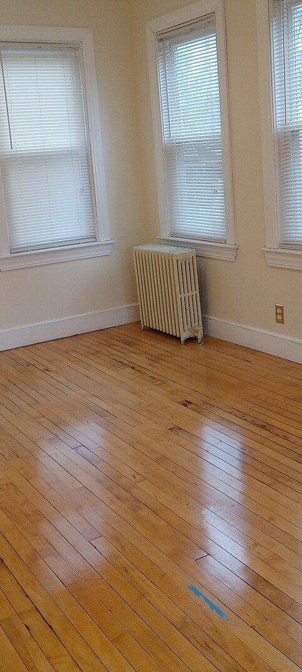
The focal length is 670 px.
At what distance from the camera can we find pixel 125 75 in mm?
5282

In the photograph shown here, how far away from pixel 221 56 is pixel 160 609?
3470mm

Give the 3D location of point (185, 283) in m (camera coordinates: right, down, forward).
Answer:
(0.25, -0.37, 4.78)

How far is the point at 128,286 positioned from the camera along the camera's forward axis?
18.4 feet

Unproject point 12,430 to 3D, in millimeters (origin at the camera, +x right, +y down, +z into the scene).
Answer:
(-741, 504, 3610)

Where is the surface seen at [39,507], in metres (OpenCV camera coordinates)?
(-0.46, 0.71, 2.81)

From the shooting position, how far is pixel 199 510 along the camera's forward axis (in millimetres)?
2653

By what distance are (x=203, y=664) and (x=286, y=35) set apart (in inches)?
130

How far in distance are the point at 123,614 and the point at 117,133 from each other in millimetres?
4077

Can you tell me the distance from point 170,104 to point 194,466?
3025 mm

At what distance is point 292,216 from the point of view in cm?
404

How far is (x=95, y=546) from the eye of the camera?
8.16ft

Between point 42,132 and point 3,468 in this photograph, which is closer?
point 3,468

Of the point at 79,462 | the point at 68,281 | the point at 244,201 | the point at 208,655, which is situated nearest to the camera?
the point at 208,655

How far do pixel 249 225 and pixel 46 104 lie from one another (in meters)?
1.84

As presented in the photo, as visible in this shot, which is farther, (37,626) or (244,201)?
(244,201)

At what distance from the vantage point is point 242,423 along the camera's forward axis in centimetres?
342

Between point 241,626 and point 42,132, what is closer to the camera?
point 241,626

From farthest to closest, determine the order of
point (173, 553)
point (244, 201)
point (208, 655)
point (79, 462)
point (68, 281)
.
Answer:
point (68, 281)
point (244, 201)
point (79, 462)
point (173, 553)
point (208, 655)

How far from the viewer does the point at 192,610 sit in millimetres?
2094

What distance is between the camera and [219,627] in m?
2.01

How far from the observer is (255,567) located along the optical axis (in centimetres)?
226

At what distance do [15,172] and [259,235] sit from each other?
1885 mm
